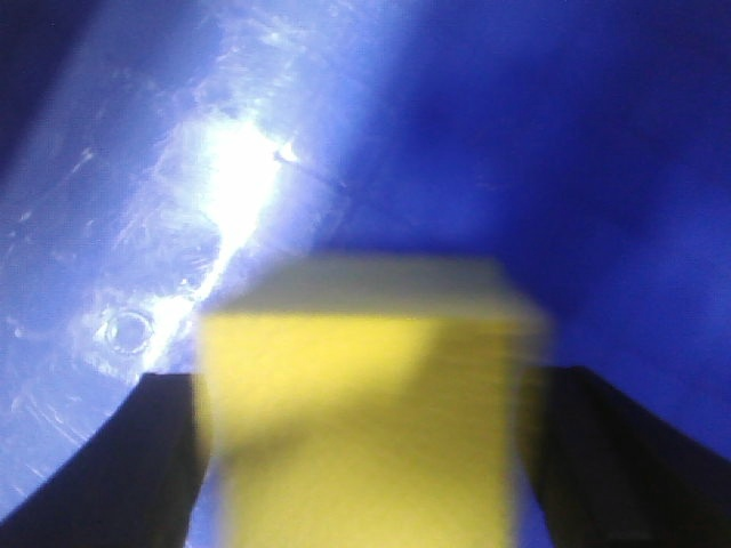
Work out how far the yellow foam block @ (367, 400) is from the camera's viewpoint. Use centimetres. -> The depth is 8.5 cm.
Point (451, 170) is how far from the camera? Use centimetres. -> It's about 14.6 cm away.
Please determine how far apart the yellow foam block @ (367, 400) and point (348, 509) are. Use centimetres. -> My estimate is 1.7 cm.
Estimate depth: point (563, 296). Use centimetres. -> The camera is 14.6 cm from point (563, 296).
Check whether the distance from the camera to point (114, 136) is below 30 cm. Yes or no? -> yes
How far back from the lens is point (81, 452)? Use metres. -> It's roughly 0.079 m from the lens.
